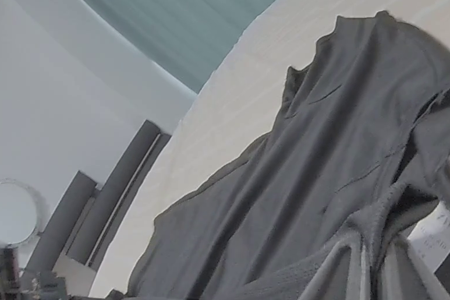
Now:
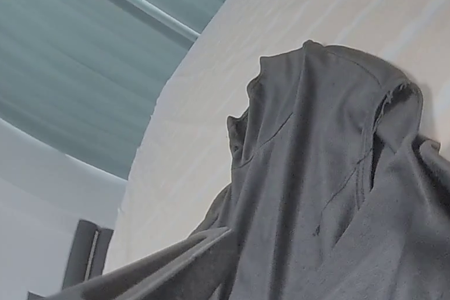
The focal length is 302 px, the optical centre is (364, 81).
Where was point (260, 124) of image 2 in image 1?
[315, 82]
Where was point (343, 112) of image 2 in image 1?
[392, 97]
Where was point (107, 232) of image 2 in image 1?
[166, 137]
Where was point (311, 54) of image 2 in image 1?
[381, 26]
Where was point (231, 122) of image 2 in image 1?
[291, 72]
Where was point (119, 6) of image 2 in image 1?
out of view
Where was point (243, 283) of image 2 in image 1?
[245, 231]
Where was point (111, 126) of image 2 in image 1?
[197, 44]
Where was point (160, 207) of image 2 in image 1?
[212, 130]
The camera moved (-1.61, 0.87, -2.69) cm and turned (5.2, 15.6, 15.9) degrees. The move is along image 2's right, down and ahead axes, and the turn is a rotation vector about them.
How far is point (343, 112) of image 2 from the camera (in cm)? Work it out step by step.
In image 1: (392, 97)
Lens distortion: small
Corrected for the turn = (392, 97) rotated by (-5.2, -15.6, -15.9) degrees = (317, 128)
Disparity in x = 317 - 343 = -26 px
Pixels from centre = 317 - 364 = -47 px
Depth = (focal length * move right - pixels from centre * move ahead) / disparity = (302 * (-1.61) - (-47) * (-2.69)) / (-26) = (-486.22 - 126.43) / (-26) = -612.65 / (-26) = 23.6 cm
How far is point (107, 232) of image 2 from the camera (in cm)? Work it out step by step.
In image 1: (166, 137)
Lens distortion: too large to triangulate
Depth ~ 165.0 cm
